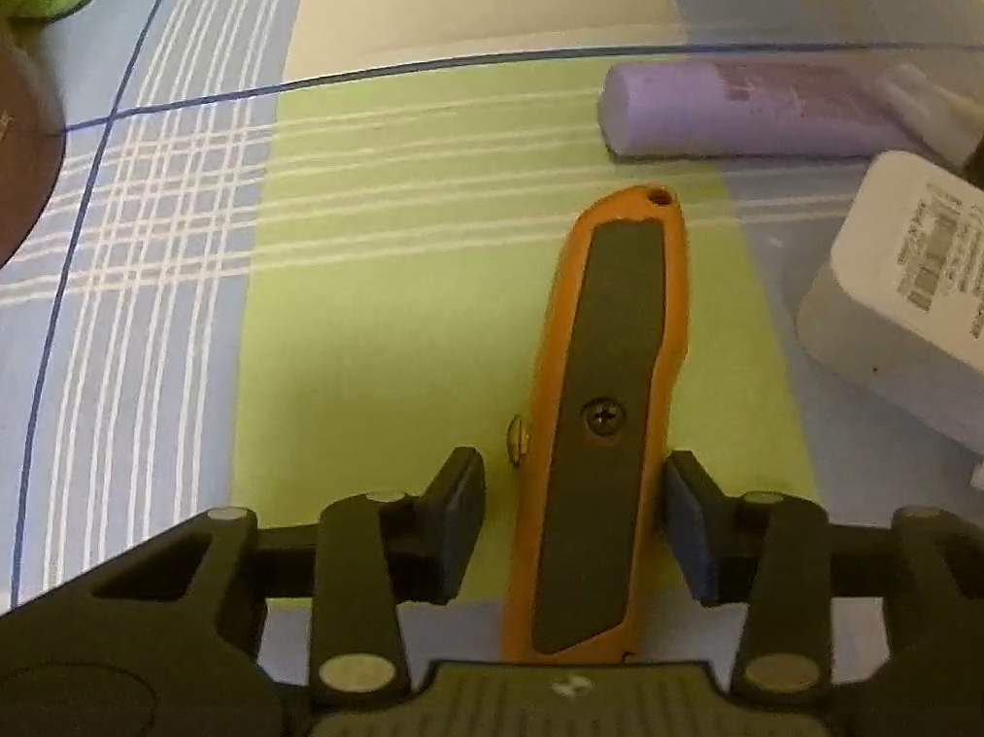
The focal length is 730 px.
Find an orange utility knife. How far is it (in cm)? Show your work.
Location: (615, 336)
Edges: (527, 413), (664, 437)
Size in the image = sqrt((664 - 527)**2 + (437 - 413)**2) = 139 px
Real size ~ 3.0 cm
Depth = focal length * real size / size in the image = 730 * 3.0 / 139 = 15.8 cm
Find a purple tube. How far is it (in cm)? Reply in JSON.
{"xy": [695, 104], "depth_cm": 20.3}
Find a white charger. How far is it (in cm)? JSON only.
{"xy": [943, 301], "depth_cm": 15.9}
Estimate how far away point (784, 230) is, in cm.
21.0
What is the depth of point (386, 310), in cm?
19.4
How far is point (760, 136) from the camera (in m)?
0.209
